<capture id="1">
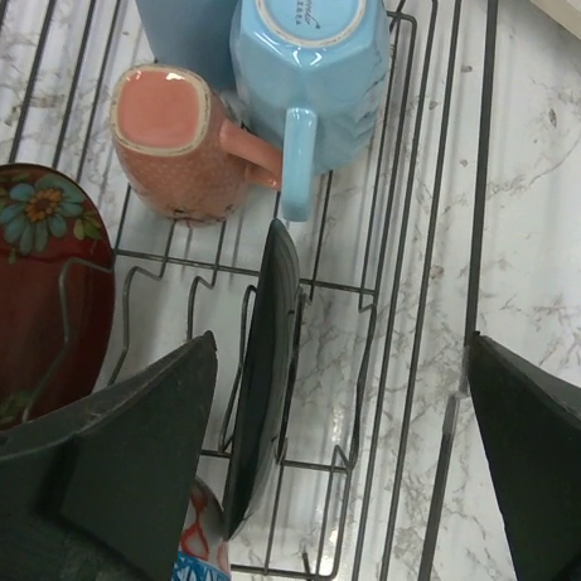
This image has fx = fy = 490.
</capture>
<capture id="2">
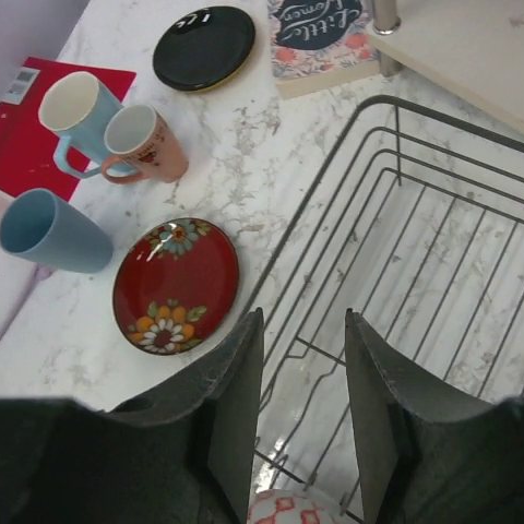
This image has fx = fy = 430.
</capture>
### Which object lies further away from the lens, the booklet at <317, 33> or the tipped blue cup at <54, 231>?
booklet

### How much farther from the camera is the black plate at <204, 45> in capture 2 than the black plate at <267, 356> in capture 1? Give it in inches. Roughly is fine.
16

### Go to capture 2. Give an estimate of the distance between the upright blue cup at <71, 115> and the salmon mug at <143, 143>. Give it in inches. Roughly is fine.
4

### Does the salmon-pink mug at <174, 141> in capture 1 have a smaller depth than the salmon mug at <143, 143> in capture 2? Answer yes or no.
Yes

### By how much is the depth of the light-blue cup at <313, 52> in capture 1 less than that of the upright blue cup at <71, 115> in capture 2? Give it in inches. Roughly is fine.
11

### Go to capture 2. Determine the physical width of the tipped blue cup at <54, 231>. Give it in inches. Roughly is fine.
3

